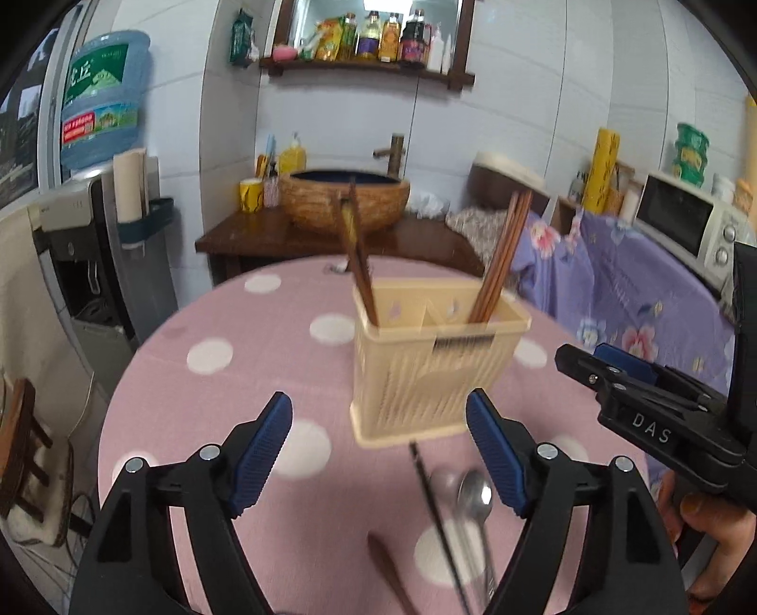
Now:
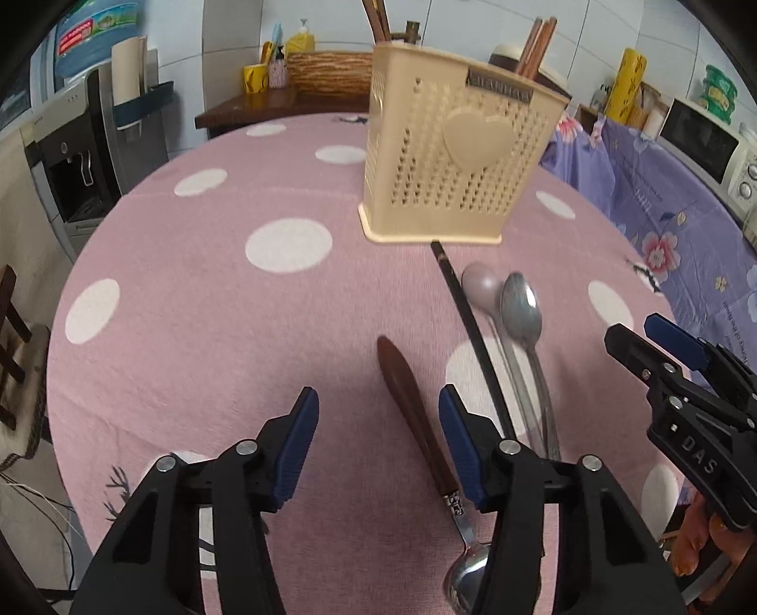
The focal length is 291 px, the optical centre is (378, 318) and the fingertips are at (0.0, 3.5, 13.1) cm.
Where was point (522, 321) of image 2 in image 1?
[476, 509]
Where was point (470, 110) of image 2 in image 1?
[438, 362]
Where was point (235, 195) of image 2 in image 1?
[243, 384]
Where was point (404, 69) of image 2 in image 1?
[381, 351]
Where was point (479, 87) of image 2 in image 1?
[446, 345]
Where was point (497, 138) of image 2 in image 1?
[461, 373]
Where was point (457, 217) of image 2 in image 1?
[430, 420]
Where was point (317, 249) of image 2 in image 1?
[318, 455]
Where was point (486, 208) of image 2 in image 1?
[455, 409]
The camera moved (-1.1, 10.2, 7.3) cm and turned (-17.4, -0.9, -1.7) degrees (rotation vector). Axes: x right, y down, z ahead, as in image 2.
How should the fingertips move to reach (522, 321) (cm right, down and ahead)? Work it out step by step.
Same point in image 1: (476, 509)
Lens distortion: too large to triangulate
Depth by eye ≈ 18.3 cm
Right of the camera ≈ 9.8 cm
Down from the camera ≈ 0.3 cm
From the fingertips = (right, down, depth) - fingertips = (9.8, 0.3, 18.3) - (0.0, 3.5, 13.1) = (9.8, -3.2, 5.2) cm
If I closed now, would that point be between the fingertips? no
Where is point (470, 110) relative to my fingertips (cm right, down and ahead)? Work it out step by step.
Same point in image 1: (438, 362)
Lens distortion: too large to triangulate
Depth by eye ≈ 14.3 cm
Right of the camera ≈ 5.8 cm
Down from the camera ≈ -13.1 cm
From the fingertips = (right, down, depth) - fingertips = (5.8, -13.1, 14.3) - (0.0, 3.5, 13.1) = (5.8, -16.6, 1.2) cm
If I closed now, would that point be between the fingertips? no
